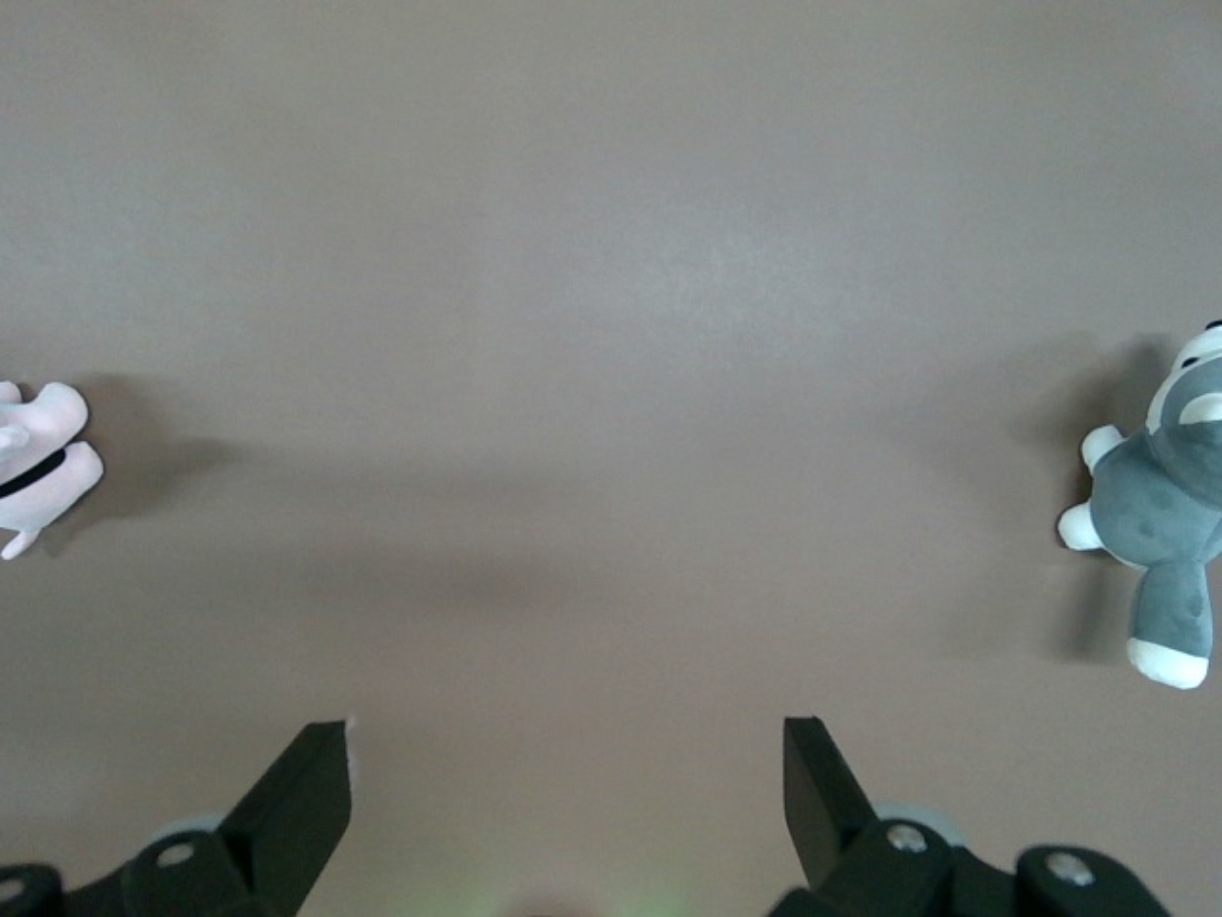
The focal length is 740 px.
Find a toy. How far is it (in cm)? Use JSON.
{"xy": [48, 472], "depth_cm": 57.7}
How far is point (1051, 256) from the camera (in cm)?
62.1
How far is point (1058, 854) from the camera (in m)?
0.095
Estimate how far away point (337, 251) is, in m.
0.608
